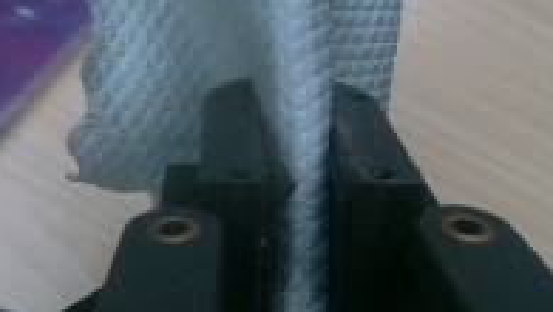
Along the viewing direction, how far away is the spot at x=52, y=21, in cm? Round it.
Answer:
22cm.
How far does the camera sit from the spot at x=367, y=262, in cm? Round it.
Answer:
8cm.
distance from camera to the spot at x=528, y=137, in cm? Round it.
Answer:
28cm.
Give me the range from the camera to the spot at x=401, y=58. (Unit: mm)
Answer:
278mm.
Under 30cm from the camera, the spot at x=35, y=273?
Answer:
Yes.
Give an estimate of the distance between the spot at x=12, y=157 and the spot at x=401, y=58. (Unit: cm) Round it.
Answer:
17cm.
